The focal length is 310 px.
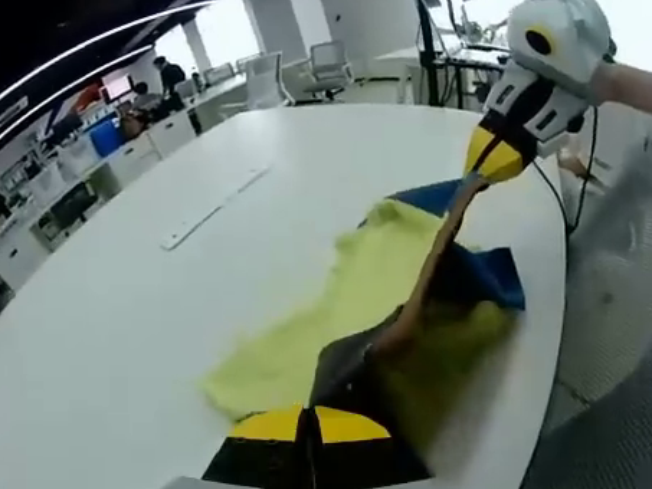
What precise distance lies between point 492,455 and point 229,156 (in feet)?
2.745

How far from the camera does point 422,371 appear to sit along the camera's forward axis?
23.7 cm

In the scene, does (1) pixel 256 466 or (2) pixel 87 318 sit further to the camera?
(2) pixel 87 318

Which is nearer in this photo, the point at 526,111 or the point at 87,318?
the point at 526,111

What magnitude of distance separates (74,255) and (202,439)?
70.8 cm

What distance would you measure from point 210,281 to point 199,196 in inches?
11.94

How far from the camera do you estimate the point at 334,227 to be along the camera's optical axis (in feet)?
1.405

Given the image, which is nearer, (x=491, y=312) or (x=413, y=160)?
(x=491, y=312)

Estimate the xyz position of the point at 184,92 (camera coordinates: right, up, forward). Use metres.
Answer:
(-1.654, 1.886, 3.077)

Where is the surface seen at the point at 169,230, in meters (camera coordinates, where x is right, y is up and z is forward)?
(-0.308, 0.033, 0.545)

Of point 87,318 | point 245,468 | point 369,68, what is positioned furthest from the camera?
point 369,68

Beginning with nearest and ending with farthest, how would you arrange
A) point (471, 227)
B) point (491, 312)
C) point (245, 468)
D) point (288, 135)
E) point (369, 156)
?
point (245, 468) < point (491, 312) < point (471, 227) < point (369, 156) < point (288, 135)

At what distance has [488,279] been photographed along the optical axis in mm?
266

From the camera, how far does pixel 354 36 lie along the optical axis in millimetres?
4251

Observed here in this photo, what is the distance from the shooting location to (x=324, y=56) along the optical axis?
3.250 m

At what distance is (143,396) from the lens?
0.271m

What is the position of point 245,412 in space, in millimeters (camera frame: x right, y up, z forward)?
(-67, -139, 220)

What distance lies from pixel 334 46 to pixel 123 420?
12.958 ft

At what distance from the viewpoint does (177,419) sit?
24.5 centimetres

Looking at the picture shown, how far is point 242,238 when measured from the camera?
460 mm

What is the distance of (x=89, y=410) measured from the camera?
26.0 centimetres

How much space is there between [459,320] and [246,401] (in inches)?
8.03

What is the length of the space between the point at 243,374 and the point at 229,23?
23.550ft
